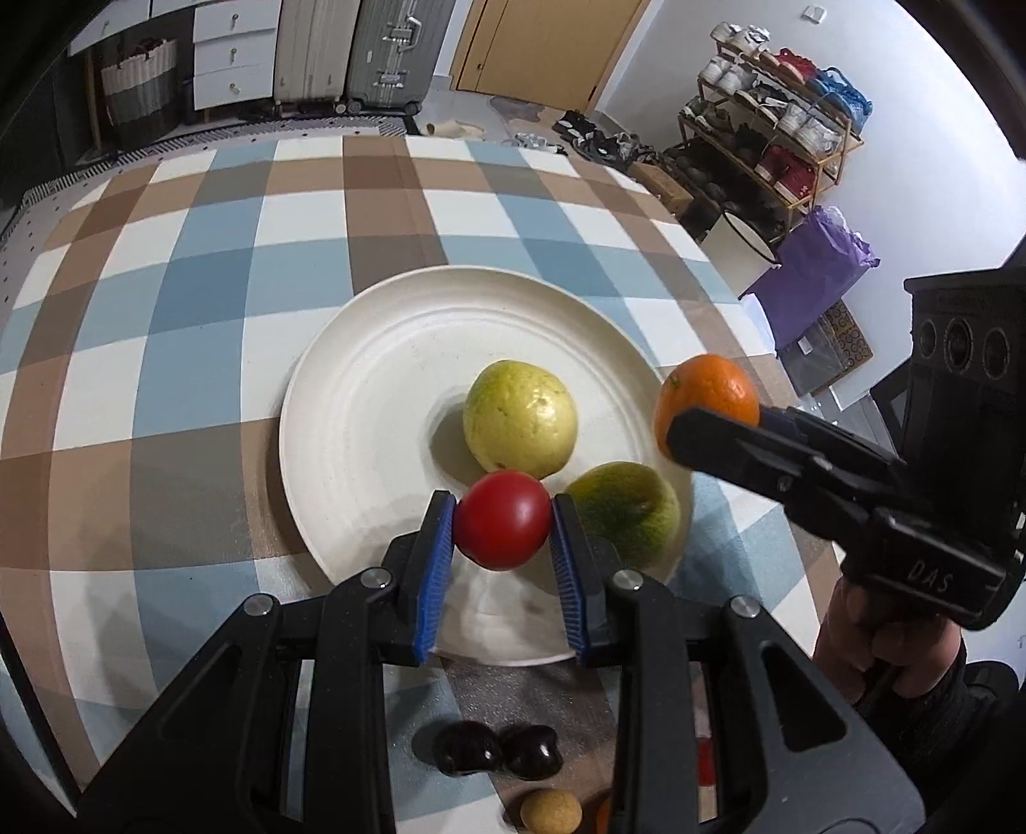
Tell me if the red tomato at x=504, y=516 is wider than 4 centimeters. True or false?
false

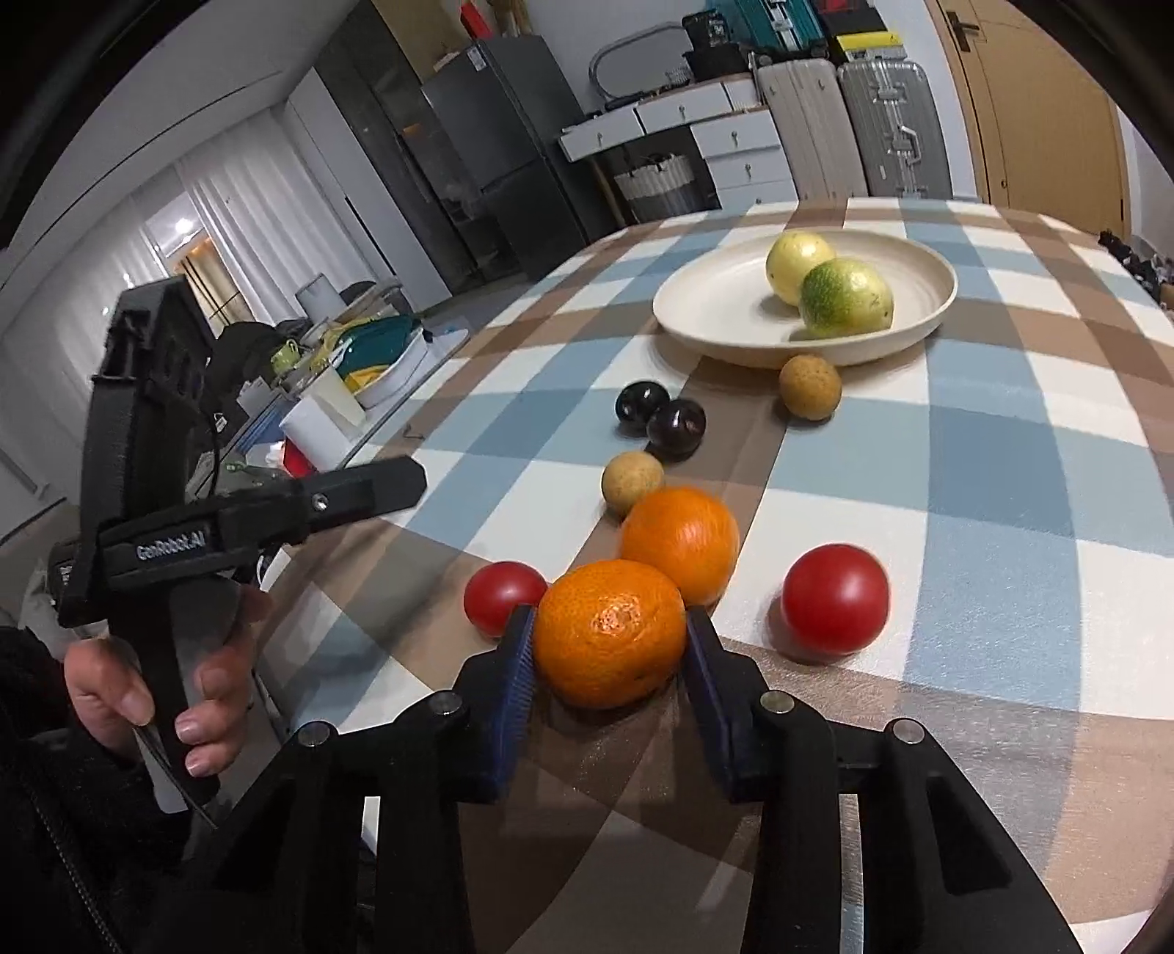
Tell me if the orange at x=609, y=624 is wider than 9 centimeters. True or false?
false

